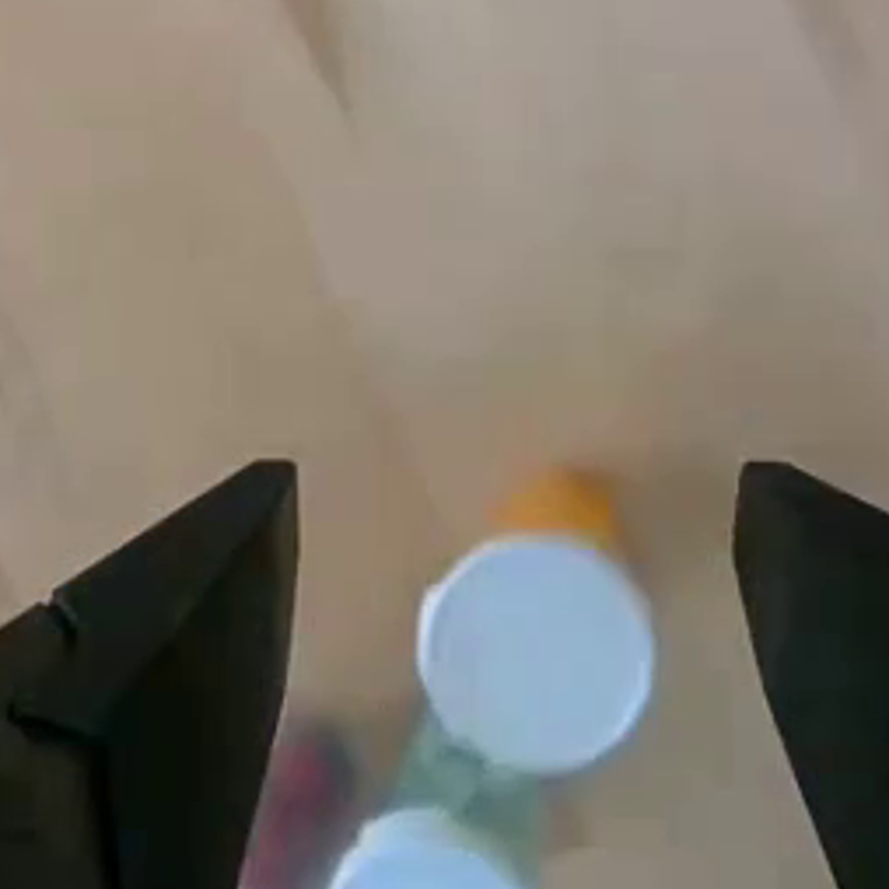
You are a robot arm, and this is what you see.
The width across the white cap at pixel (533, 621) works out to 2.8 centimetres.
